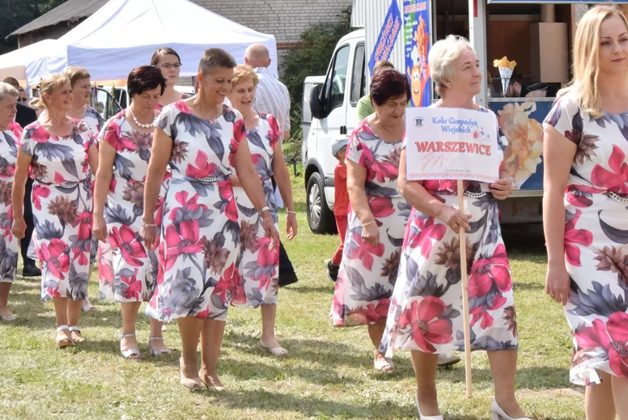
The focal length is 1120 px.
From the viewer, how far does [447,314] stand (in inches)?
206

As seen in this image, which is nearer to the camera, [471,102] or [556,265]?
[556,265]

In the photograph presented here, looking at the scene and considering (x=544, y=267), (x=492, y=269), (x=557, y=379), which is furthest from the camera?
(x=544, y=267)

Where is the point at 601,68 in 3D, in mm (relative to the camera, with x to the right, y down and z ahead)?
(1059, -521, 4092)

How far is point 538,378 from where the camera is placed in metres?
6.42

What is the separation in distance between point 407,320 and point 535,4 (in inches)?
342

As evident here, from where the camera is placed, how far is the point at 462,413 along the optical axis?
18.5 feet

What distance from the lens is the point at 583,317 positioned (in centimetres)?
410

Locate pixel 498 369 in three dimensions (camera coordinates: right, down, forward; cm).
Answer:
(87, 75, 530)

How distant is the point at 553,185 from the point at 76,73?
4.97 m

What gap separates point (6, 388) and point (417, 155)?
3046 millimetres

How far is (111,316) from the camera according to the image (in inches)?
366

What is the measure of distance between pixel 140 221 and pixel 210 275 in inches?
57.8

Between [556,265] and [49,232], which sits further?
[49,232]

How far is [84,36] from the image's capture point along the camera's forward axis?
1594 centimetres

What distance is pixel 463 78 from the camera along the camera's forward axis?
520 cm

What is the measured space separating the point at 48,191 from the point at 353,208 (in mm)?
2763

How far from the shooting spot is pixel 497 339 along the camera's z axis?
5203 millimetres

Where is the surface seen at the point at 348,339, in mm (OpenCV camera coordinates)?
(241, 907, 7890)

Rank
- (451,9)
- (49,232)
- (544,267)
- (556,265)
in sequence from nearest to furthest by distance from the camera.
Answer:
(556,265) < (49,232) < (544,267) < (451,9)

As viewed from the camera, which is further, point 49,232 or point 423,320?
point 49,232

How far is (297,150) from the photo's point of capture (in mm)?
25765

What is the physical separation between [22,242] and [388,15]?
15.8 ft
